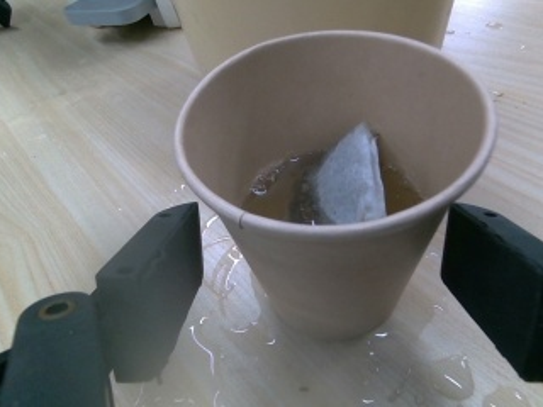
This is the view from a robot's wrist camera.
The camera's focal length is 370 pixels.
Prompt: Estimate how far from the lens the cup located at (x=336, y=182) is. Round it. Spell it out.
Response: Twelve centimetres

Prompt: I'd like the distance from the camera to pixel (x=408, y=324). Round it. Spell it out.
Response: Thirteen centimetres

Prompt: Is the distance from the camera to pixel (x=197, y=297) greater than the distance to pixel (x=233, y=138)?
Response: Yes

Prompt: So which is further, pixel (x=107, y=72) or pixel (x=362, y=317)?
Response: Pixel (x=107, y=72)

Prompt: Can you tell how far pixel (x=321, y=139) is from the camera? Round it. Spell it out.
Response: Thirteen centimetres

